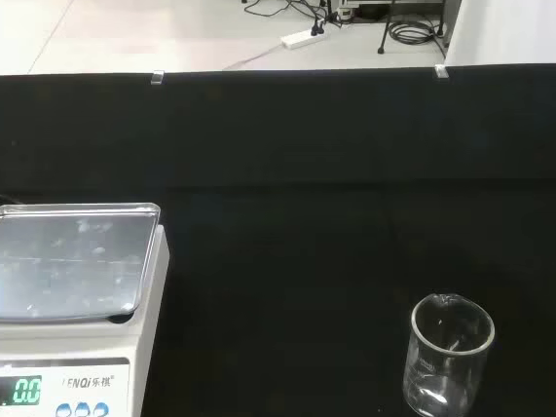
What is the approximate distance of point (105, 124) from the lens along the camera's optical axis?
922 mm

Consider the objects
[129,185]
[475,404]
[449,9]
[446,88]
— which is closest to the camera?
[475,404]

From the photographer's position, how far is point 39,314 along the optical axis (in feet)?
1.812

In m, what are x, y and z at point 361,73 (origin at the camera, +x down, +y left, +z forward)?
(-0.237, -0.147, 1.042)

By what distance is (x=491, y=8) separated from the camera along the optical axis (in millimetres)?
1621

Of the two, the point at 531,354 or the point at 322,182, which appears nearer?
the point at 531,354

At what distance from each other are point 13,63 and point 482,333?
2720 millimetres

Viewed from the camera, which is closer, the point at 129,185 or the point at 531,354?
the point at 531,354

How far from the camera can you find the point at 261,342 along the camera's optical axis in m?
0.607

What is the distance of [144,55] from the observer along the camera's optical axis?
279.7 cm

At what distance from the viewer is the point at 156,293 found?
625 mm

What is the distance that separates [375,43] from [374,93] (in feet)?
6.508

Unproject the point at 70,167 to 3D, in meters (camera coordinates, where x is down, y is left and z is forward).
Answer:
(-0.058, 0.288, 0.838)

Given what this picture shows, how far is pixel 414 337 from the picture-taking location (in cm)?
50.4

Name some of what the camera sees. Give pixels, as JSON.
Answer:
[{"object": "beaker", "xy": [447, 358]}]

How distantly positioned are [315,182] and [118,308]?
13.66 inches

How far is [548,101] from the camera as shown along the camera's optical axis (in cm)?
96.5

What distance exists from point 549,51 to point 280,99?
71.4 centimetres
